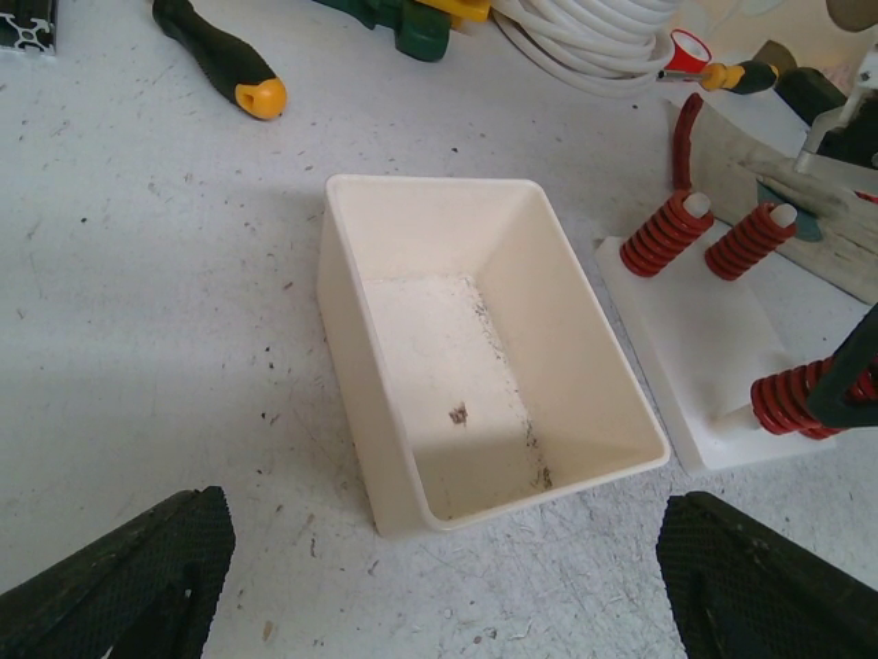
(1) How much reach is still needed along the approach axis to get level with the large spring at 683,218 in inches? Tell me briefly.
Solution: Close to 9.4 inches.
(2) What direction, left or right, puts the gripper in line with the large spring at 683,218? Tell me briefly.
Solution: That's right.
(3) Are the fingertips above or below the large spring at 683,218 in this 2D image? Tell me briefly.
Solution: The fingertips appear below the large spring at 683,218 in the 2D image.
